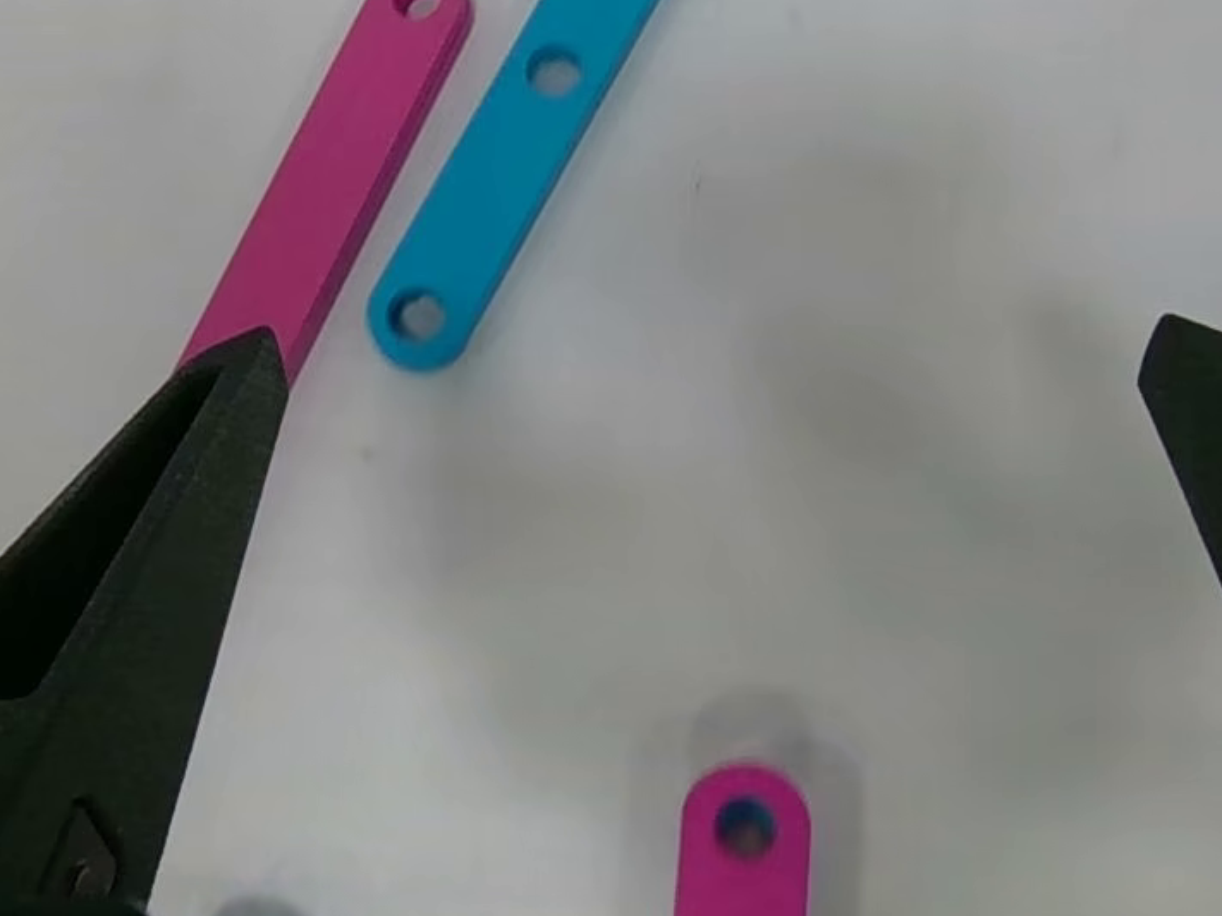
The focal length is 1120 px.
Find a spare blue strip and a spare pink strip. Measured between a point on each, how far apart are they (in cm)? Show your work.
Spare blue strip: at (545, 83), depth: about 20.4 cm
Spare pink strip: at (344, 146), depth: about 20.0 cm
Gap in the image plane: about 3.8 cm
Depth gap = 20.4 - 20.0 = 0.4 cm
Straight-line distance = sqrt(gap in the image plane^2 + depth gap^2) = sqrt(3.8^2 + 0.4^2) = 3.8 cm
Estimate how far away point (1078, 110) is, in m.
0.197
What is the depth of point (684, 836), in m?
0.167
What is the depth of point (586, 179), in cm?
20.3
